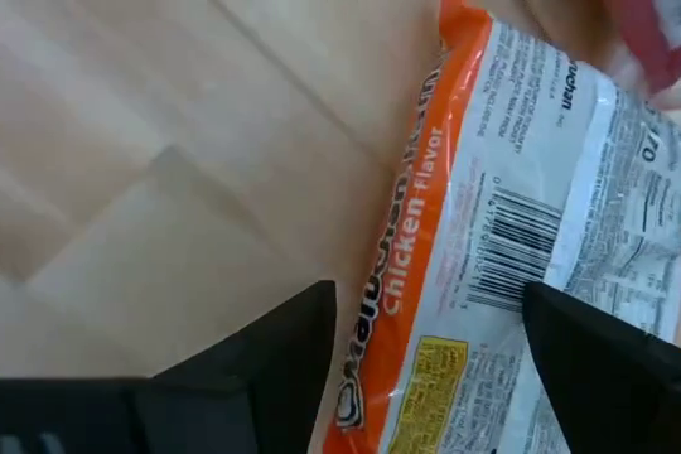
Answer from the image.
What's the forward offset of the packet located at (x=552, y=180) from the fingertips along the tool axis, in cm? 0.7 cm ahead.
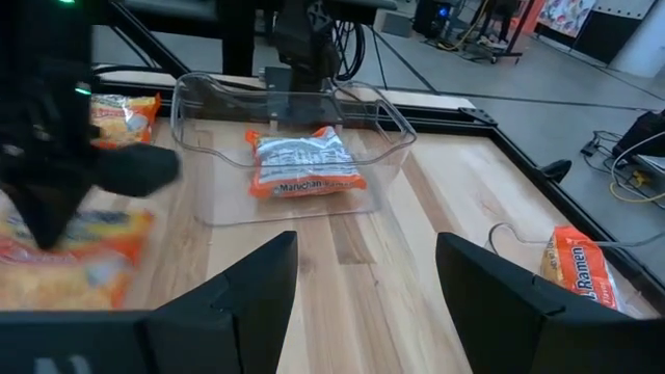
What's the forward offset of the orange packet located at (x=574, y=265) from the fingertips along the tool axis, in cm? 10.5 cm ahead.
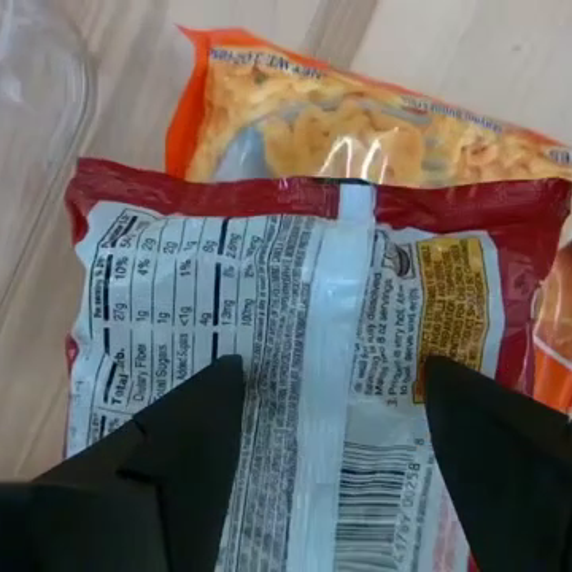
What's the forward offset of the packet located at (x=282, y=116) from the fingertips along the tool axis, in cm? 5.2 cm ahead.
